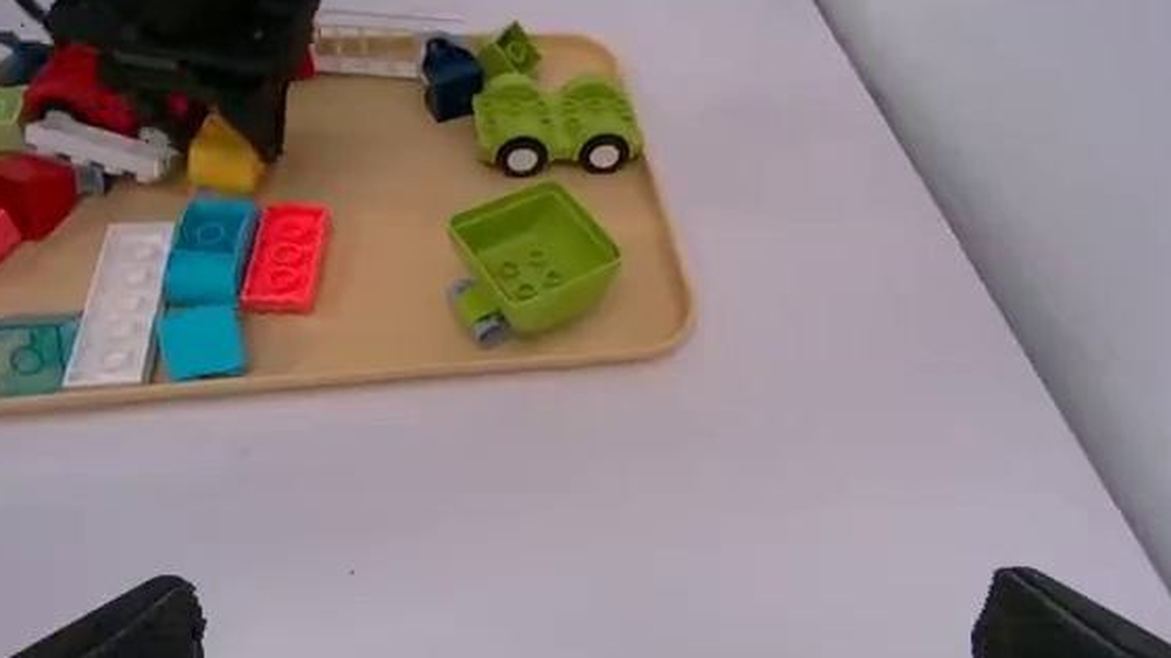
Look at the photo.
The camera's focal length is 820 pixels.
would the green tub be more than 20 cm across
No.
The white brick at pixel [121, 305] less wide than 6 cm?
Yes.
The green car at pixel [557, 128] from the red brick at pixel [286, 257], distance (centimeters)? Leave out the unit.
17.0
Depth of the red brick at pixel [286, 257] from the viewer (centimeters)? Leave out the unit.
41.0
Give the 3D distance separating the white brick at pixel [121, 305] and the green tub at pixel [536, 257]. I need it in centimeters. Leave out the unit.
19.6
